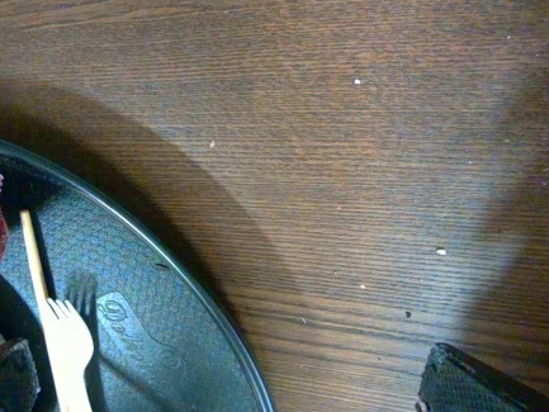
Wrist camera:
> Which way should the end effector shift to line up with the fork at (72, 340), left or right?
left
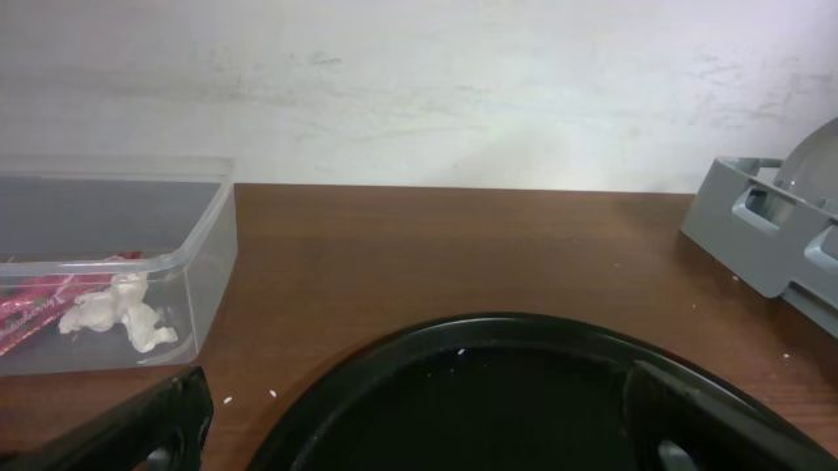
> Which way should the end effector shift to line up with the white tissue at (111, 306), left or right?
left
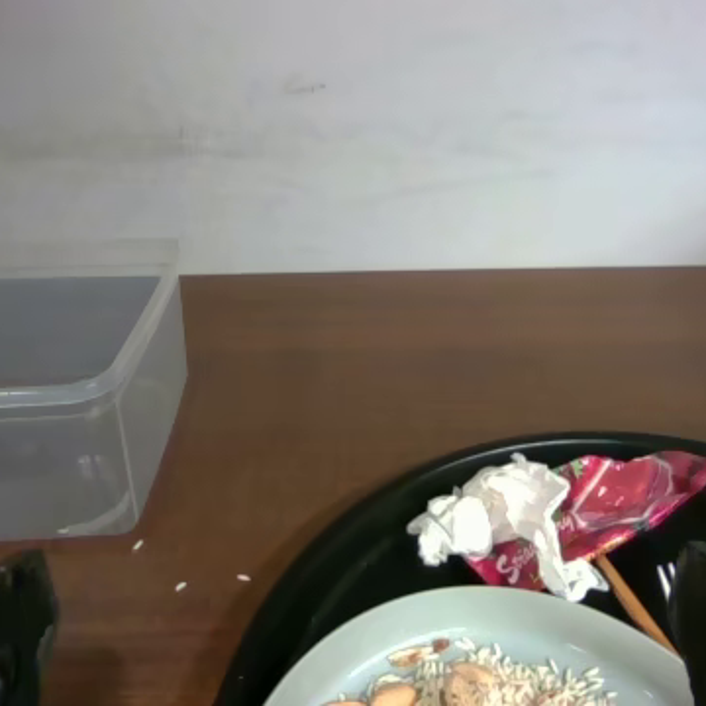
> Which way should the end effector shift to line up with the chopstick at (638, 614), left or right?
right
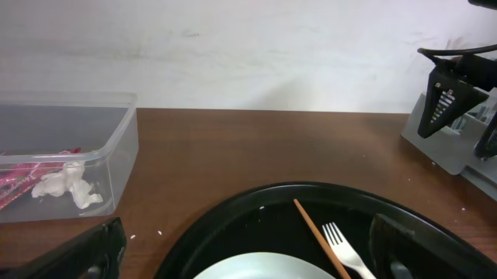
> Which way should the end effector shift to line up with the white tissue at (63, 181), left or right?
left
